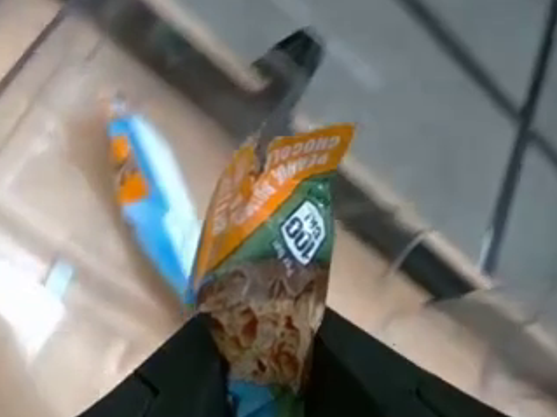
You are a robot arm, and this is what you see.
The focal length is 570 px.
### Estimate the true distance between the bin located at column 2, row 175 and the blue bar located at column 147, row 198. Round it.
approximately 0.06 m

### Next: depth of the spot at column 493, row 208 minus depth of the blue bar located at column 147, row 198. Round it.
approximately 1.80 m

### Which one is closer up, the spot at column 512, row 384 or the bin located at column 2, row 175?
the bin located at column 2, row 175

### ok so the spot at column 512, row 124 and the spot at column 295, row 264, which one is further away from the camera in this shot
the spot at column 512, row 124

### How far off is the spot at column 144, row 107 from whoever took this picture? Round it.
approximately 0.29 m

### Work out how far the spot at column 28, row 255 is from the camera's viewpoint. Round it.
approximately 0.24 m

